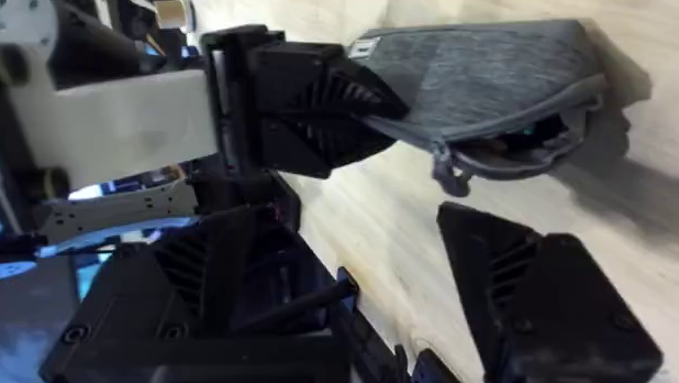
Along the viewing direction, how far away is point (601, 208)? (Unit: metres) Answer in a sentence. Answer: The distance from the camera to point (601, 208) is 0.245 m.
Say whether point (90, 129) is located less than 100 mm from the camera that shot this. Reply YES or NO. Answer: NO
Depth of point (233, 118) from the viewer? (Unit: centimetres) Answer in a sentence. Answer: The distance from the camera to point (233, 118) is 26.7 cm.
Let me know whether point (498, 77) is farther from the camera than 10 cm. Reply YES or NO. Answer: YES
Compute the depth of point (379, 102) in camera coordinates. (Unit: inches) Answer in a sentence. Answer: In this image, the depth of point (379, 102) is roughly 10.0 in.
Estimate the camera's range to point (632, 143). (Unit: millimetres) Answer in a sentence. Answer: Measured from the camera, point (632, 143) is 221 mm away.
